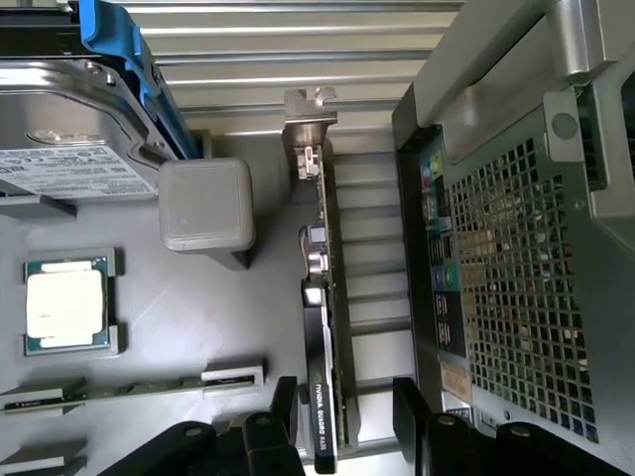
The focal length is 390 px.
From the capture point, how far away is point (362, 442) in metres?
0.259

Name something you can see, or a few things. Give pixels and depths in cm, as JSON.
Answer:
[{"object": "gray tray", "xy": [198, 328], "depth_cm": 25.0}, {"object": "gpu", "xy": [318, 346], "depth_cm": 18.0}]

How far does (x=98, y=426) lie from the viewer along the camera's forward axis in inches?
9.22

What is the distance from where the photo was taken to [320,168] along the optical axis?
17.9 cm

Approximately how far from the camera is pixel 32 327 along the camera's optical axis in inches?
8.84

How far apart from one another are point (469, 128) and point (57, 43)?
198 millimetres

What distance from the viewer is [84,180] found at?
19.8 centimetres

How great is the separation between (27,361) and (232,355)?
0.119 m

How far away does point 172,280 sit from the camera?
252 millimetres

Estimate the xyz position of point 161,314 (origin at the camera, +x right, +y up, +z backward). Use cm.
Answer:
(-9.9, -4.6, -24.8)

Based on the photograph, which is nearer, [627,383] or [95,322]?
[627,383]

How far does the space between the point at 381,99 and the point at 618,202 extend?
19.4 cm

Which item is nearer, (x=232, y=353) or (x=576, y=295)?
(x=576, y=295)

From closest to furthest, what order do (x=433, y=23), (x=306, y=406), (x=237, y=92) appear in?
(x=306, y=406)
(x=237, y=92)
(x=433, y=23)

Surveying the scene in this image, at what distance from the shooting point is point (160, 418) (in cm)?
23.9

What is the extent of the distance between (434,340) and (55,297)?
235 millimetres

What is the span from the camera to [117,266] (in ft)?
0.800

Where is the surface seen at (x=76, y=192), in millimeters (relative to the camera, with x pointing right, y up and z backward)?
(-135, 28, -218)
